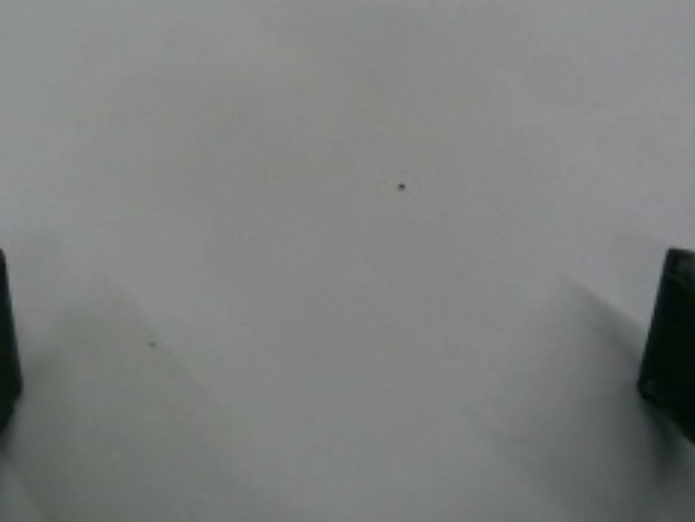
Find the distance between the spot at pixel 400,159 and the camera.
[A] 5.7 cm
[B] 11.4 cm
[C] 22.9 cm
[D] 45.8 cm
[B] 11.4 cm

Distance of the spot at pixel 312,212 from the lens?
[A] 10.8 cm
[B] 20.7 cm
[A] 10.8 cm

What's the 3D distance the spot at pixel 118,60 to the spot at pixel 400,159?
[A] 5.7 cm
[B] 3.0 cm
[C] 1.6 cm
[A] 5.7 cm

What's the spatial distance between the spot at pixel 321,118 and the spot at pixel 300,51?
1.6 cm

